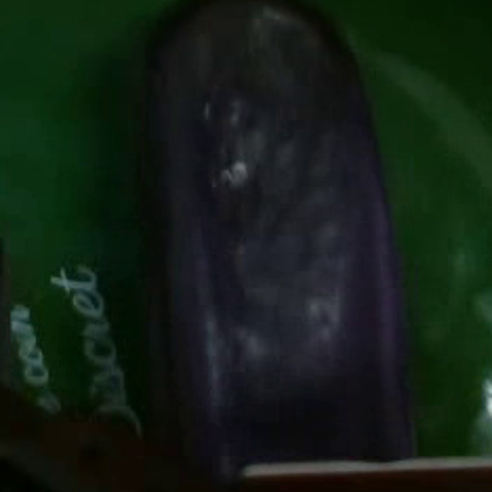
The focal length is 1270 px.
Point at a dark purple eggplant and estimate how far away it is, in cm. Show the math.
Location: (280, 366)
Endpoints: (155, 238), (390, 223)
Span in pixels = √((390 - 155)² + (238 - 223)²) = 235 px
Real span ≈ 3.7 cm
Depth = focal length · real span / span in pixels = 1270 · 3.7 / 235 = 20.0 cm
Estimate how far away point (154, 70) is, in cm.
21.6
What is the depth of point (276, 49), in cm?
20.9
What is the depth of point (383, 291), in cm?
20.0
